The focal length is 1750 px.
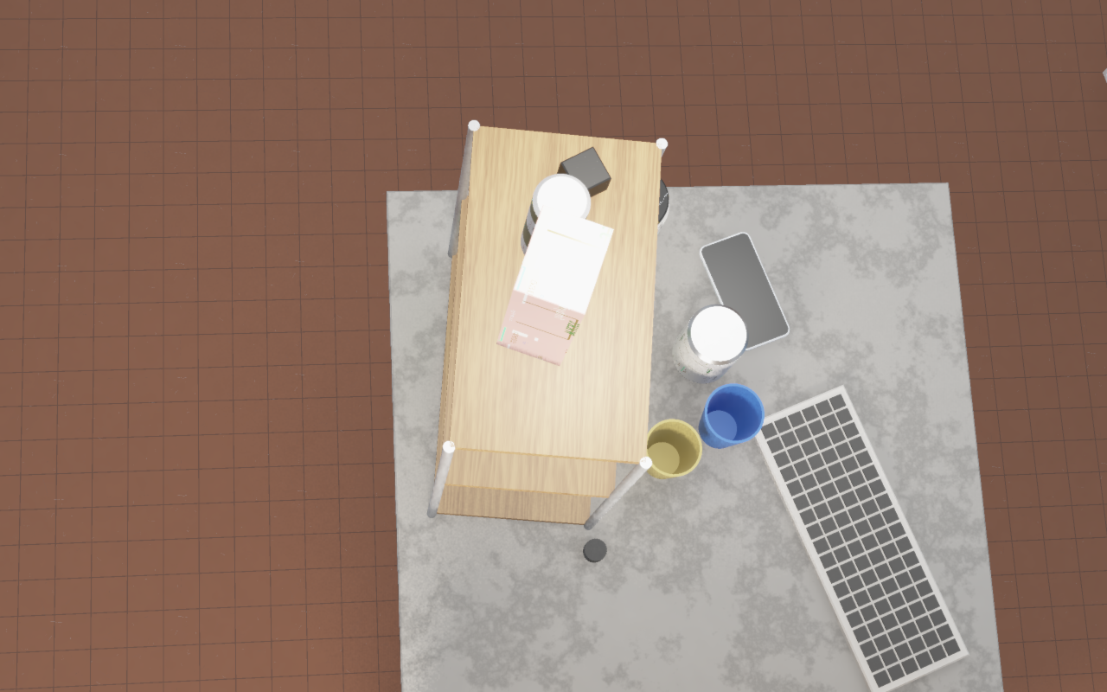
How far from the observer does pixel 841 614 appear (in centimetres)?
208.7

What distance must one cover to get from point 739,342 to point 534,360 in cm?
44.4

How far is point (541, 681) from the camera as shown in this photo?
2.046 meters

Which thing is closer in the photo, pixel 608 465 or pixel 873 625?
pixel 608 465

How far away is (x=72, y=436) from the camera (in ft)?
9.635

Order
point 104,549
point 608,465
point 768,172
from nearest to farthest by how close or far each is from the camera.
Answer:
point 608,465 < point 104,549 < point 768,172

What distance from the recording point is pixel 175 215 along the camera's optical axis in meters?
3.045

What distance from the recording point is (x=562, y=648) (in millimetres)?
2057

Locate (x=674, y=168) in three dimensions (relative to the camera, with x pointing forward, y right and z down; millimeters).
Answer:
(3163, 218, -322)

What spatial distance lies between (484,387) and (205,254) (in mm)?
1484

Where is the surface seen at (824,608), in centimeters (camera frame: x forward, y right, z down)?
(210.1, 32.6, 31.6)

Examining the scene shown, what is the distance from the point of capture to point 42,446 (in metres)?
2.928

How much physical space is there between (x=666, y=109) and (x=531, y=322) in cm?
169.1

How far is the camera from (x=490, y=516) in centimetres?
207.5

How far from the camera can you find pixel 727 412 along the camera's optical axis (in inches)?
84.21

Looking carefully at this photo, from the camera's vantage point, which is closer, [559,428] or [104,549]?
[559,428]

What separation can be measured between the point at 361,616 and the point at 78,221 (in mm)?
841
